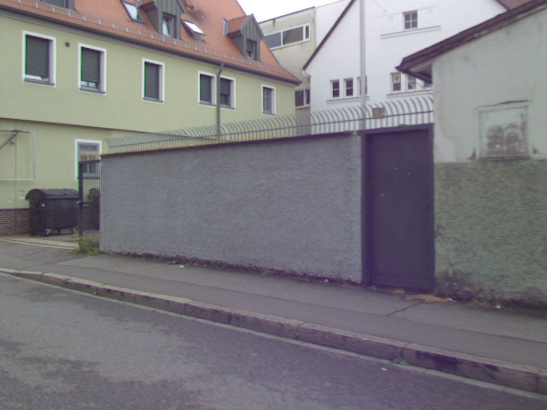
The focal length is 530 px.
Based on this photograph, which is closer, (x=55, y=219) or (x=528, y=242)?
(x=528, y=242)

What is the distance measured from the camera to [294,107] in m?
27.3

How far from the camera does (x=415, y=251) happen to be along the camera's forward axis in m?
6.80

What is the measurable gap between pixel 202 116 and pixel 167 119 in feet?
5.88

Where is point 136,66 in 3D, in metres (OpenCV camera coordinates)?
(-5.14, -5.11, 20.40)

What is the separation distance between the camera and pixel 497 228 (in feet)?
19.2

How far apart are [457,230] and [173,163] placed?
583 centimetres

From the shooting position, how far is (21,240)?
16794 mm

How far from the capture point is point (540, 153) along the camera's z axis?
5.53m

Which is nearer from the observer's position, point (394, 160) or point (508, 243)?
point (508, 243)

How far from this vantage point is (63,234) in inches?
737

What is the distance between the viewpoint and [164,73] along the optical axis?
21.4 m

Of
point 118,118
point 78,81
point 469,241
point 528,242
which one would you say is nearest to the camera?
point 528,242

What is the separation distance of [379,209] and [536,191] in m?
2.17

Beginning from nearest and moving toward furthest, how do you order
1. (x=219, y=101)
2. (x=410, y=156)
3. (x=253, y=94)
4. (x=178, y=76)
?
1. (x=410, y=156)
2. (x=178, y=76)
3. (x=219, y=101)
4. (x=253, y=94)

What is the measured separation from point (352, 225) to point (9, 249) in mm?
10793

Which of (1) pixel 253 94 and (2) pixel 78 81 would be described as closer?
(2) pixel 78 81

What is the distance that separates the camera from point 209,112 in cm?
2316

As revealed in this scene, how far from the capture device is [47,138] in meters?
18.3

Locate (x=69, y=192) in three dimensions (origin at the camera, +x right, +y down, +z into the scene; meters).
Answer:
(-6.56, -0.43, 17.98)

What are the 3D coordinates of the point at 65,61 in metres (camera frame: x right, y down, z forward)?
(-6.95, -4.72, 18.48)

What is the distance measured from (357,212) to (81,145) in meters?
14.5

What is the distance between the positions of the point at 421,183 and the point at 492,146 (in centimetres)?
110
